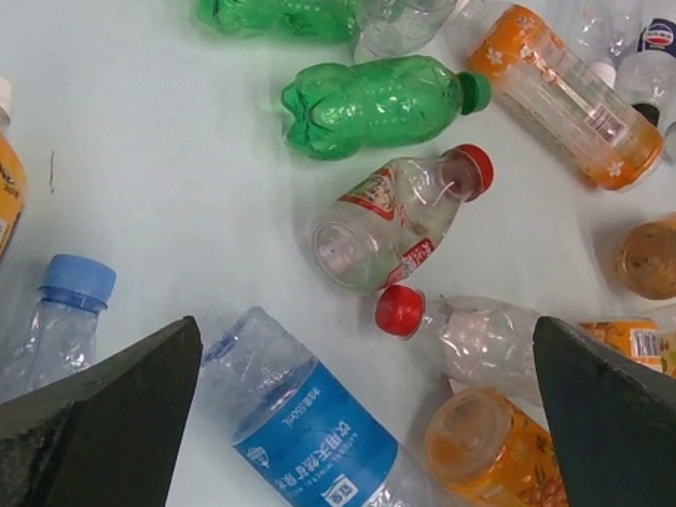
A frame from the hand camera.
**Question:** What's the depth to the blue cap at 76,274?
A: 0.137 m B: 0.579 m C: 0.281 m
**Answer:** C: 0.281 m

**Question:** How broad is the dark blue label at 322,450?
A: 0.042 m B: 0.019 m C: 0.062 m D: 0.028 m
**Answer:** C: 0.062 m

